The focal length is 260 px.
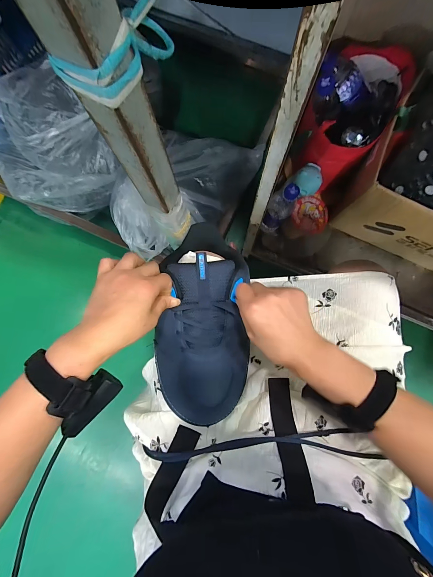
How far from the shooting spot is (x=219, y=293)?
0.365 m

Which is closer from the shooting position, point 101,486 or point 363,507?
point 363,507

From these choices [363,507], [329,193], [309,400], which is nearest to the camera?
[363,507]

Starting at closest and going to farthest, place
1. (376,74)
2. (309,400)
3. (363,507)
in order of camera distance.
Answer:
1. (363,507)
2. (309,400)
3. (376,74)

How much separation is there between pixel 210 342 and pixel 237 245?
569 millimetres

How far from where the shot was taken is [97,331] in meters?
0.263

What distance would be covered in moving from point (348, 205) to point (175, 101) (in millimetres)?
708

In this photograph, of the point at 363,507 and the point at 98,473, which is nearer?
the point at 363,507

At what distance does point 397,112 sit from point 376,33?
0.701 feet

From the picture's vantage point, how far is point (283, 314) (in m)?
0.286

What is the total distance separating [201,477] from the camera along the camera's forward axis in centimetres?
33.2

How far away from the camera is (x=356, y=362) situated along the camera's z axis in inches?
11.12

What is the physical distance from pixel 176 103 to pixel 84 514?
1.333m

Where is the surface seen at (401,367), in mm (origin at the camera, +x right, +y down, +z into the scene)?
(268, 115, 378)

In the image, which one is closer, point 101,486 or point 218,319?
point 218,319

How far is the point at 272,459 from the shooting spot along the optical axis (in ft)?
1.083

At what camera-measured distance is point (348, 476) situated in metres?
0.334

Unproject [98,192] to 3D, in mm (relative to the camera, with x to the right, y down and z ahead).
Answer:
(-353, -288, 782)

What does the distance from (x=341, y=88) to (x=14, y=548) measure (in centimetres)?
130.2

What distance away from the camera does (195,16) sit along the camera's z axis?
88.3 cm

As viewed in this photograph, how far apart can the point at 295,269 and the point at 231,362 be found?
18.31 inches

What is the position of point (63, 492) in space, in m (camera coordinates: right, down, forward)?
(-0.436, 0.579, 0.743)

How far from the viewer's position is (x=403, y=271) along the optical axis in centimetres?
78.6
